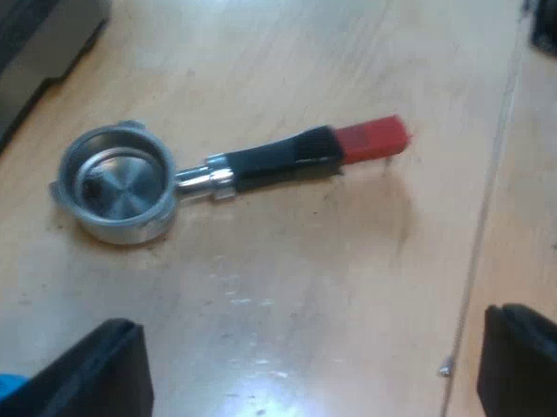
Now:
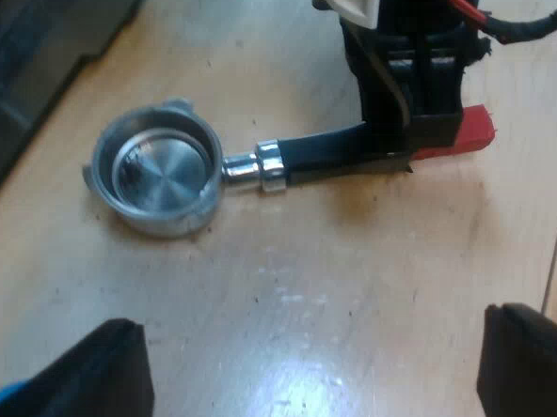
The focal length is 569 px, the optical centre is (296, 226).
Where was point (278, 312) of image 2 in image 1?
[229, 313]
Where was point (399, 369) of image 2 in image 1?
[336, 362]
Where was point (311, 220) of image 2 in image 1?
[258, 230]
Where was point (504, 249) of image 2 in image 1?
[428, 255]
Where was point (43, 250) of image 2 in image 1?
[8, 258]
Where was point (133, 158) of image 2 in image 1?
[95, 173]
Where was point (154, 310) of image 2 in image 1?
[114, 312]
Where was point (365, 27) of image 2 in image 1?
moved
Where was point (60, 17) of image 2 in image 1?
[28, 45]
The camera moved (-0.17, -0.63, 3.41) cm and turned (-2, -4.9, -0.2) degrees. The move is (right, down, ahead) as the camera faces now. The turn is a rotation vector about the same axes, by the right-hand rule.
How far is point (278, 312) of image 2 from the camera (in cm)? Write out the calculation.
In image 1: (229, 313)
Lens distortion: small
With the camera's turn undone = (229, 313) rotated by (2, 4.9, 0.2) degrees = (278, 292)
Shift in y = 292 - 312 = -20 px
Pixels from centre = 292 - 226 = 66 px
Depth = (focal length · move down - pixels from centre · move ahead) / shift = (569 · (-0.63) - 66 · 3.41) / (-20) = (-358.47 - 225.06) / (-20) = -583.53 / (-20) = 29.2 cm
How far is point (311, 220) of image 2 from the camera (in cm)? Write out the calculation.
In image 1: (258, 230)
Lens distortion: small
With the camera's turn undone = (258, 230) rotated by (2, 4.9, 0.2) degrees = (307, 210)
Shift in y = 210 - 220 = -10 px
Pixels from centre = 210 - 226 = -16 px
Depth = (focal length · move down - pixels from centre · move ahead) / shift = (569 · (-0.63) - (-16) · 3.41) / (-10) = (-358.47 - (-54.56)) / (-10) = -303.91 / (-10) = 30.4 cm
